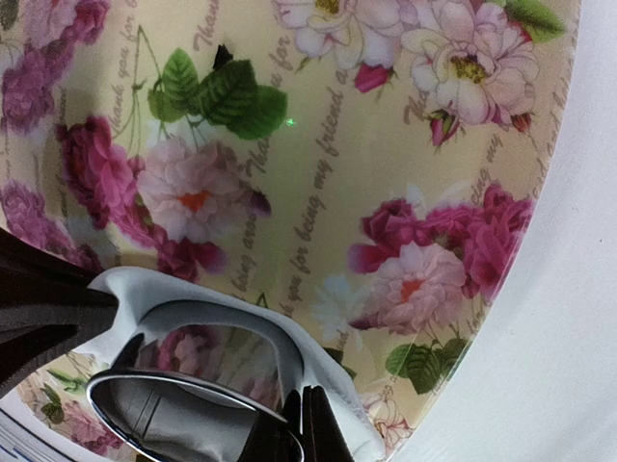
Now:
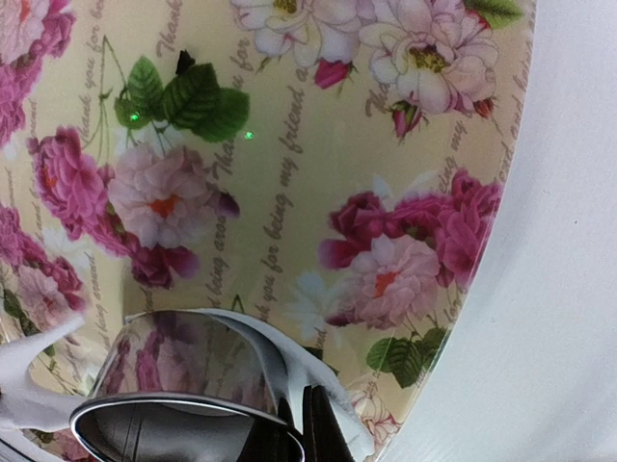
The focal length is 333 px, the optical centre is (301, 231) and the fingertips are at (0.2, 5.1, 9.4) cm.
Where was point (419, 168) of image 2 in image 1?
[453, 179]
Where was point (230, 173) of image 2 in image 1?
[264, 172]
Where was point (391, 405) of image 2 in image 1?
[406, 410]
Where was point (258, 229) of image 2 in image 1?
[289, 229]
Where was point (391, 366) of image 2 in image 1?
[409, 372]
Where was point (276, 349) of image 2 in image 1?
[296, 348]
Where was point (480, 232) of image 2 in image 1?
[509, 247]
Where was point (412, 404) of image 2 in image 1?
[426, 411]
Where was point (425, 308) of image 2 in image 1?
[448, 317]
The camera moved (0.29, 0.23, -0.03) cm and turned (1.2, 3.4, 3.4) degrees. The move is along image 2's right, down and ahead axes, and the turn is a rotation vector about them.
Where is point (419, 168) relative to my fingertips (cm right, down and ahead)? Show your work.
Match in image 1: (453, 179)
Lens distortion: too large to triangulate
Depth by eye ≈ 8.1 cm
Right of the camera = (x − centre x) × depth ÷ focal length = (419 − 301) × 8.1 ÷ 333 = 2.9 cm
Down from the camera = (y − centre y) × depth ÷ focal length = (168 − 231) × 8.1 ÷ 333 = -1.5 cm
From the fingertips = (right, down, depth) − fingertips = (2.9, -1.5, 8.1) − (0.2, 5.1, 9.4) = (2.7, -6.6, -1.3) cm
Between the fingers? no
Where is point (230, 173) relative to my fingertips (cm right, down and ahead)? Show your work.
Match in image 1: (264, 172)
Lens distortion: small
Corrected for the turn = (264, 172) rotated by (-1.2, -3.4, -3.4) degrees = (241, 182)
Parallax in x = 241 − 230 = 11 px
Pixels from centre = 241 − 301 = -60 px
Depth = (focal length × move right − pixels from centre × move ahead) ÷ parallax = (333 × 0.29 − (-60) × (-0.03)) ÷ 11 = (96.57 − 1.8) ÷ 11 = 94.77 ÷ 11 = 8.6 cm
Right of the camera = (x − centre x) × depth ÷ focal length = (230 − 301) × 8.6 ÷ 333 = -1.8 cm
Down from the camera = (y − centre y) × depth ÷ focal length = (173 − 231) × 8.6 ÷ 333 = -1.5 cm
From the fingertips = (right, down, depth) − fingertips = (-1.8, -1.5, 8.6) − (0.2, 5.1, 9.4) = (-2.0, -6.6, -0.8) cm
Between the fingers? no
